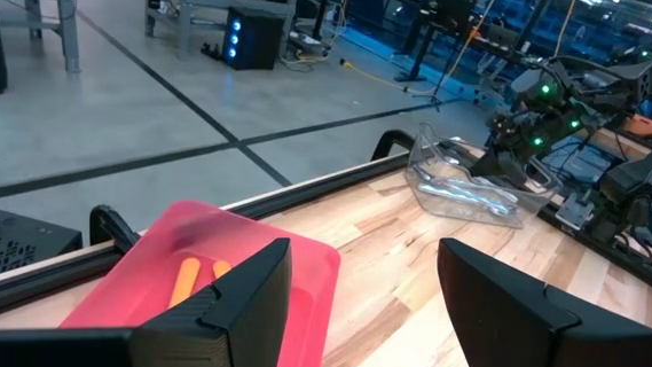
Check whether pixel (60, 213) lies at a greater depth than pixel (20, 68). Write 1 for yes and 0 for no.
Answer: 0
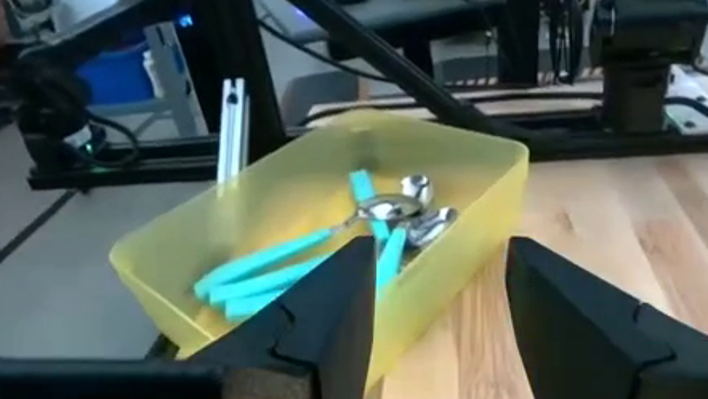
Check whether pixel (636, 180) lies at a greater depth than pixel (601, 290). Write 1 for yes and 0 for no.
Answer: 1
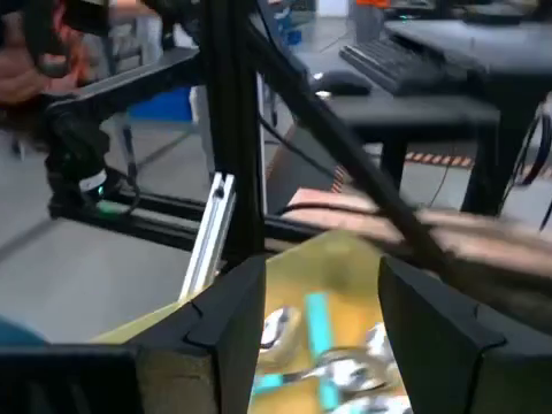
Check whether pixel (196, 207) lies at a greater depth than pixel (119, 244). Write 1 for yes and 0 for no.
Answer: 0
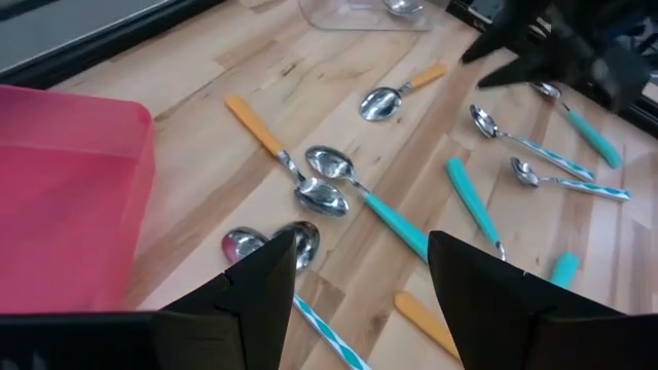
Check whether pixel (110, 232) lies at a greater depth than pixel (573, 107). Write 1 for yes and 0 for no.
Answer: 0
